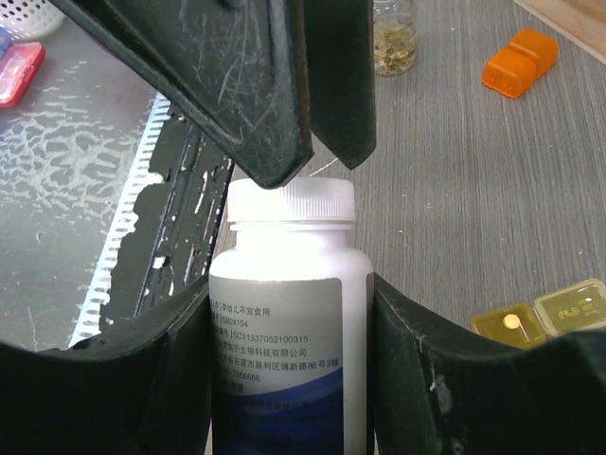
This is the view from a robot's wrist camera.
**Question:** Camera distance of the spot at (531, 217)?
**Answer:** It's roughly 29.3 cm from the lens.

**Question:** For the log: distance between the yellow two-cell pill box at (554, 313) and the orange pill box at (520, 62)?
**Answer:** Just about 22.3 cm.

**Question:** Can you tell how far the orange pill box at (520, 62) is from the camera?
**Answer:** 32.7 cm, roughly.

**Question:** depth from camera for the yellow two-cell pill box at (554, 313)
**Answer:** Looks like 24.3 cm.

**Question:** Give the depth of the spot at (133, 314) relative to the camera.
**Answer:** Its depth is about 34.9 cm.

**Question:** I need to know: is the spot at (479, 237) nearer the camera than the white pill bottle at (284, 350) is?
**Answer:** Nope.

